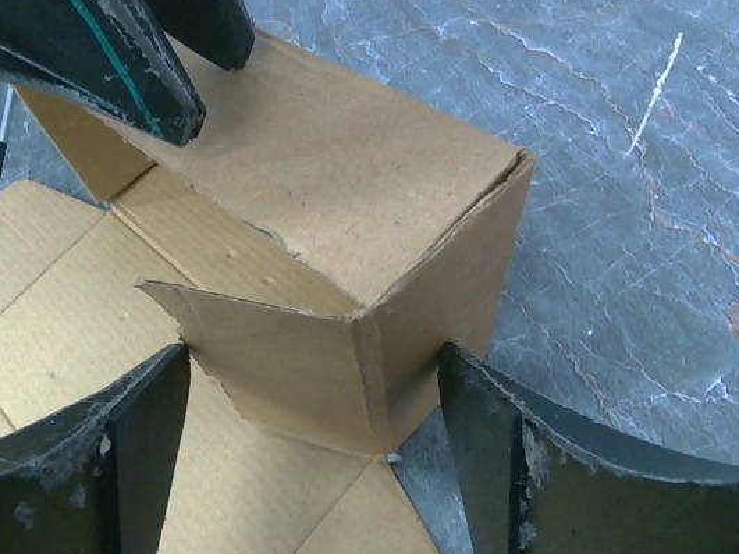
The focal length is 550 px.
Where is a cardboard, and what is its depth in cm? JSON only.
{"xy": [333, 223], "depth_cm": 11.6}
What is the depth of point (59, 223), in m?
0.26
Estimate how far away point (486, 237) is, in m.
0.12
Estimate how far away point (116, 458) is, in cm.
9.6
